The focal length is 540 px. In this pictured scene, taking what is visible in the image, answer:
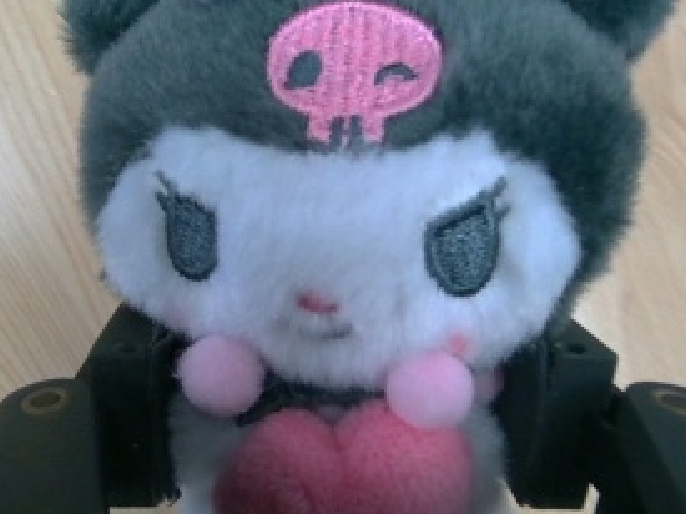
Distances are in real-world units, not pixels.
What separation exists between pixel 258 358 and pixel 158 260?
18 millimetres

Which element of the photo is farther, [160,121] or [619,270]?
[619,270]

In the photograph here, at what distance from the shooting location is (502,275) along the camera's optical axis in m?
0.07

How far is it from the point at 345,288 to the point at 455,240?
0.01 metres

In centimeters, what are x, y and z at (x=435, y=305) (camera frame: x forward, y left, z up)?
(6.9, -1.1, -0.6)

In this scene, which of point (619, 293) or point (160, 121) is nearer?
point (160, 121)

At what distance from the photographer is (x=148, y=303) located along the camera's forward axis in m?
0.07

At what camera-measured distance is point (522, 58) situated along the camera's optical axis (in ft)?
0.21

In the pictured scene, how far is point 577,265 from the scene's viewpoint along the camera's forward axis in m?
0.07

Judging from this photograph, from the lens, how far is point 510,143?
0.07 meters

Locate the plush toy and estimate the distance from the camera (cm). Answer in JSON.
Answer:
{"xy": [335, 258], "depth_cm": 6.6}

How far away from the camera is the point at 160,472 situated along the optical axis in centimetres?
7.4

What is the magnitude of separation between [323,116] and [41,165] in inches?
6.23

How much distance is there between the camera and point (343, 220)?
0.212ft

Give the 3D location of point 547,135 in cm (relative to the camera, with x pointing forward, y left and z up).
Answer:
(6.6, -2.3, 1.4)

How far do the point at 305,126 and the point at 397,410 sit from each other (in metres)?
0.04

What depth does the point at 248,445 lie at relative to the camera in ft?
0.23

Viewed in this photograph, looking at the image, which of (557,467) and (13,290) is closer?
(557,467)
